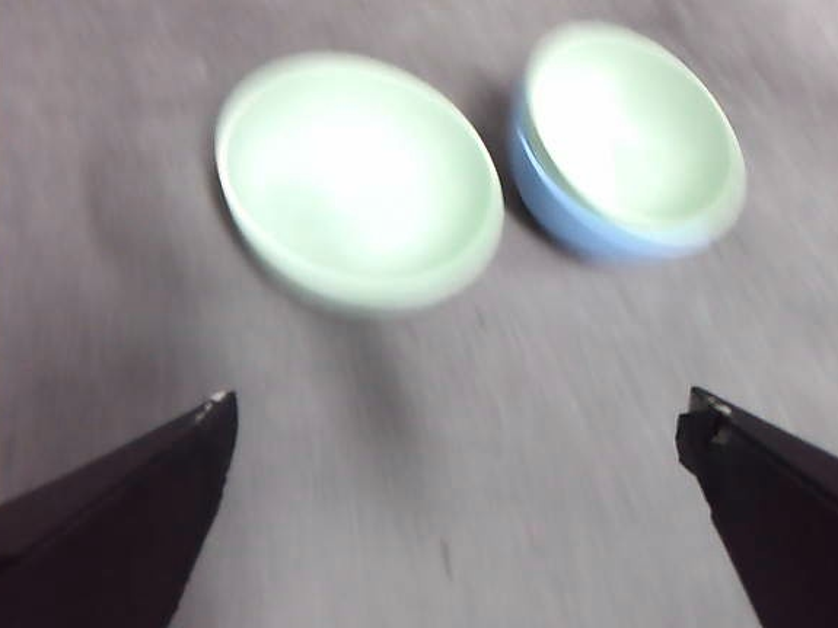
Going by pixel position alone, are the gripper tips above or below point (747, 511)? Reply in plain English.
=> The gripper tips appear above point (747, 511) in the image.
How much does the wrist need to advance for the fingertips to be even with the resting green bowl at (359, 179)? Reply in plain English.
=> Looking down the gripper's axis, the fingertips are behind the resting green bowl at (359, 179) by 25.4 cm.
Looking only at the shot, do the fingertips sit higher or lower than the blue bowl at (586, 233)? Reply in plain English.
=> In the shot, the fingertips appear lower than the blue bowl at (586, 233).
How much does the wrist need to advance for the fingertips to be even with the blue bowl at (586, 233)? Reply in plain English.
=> Looking down the gripper's axis, the fingertips are behind the blue bowl at (586, 233) by 23.8 cm.
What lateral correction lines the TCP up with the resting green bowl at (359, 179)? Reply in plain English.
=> I need to move sideways to line up with the resting green bowl at (359, 179), and the move is 5.8 cm left.
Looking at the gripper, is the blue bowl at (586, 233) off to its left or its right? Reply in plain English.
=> With the gripper as reference, the blue bowl at (586, 233) sits to the right.
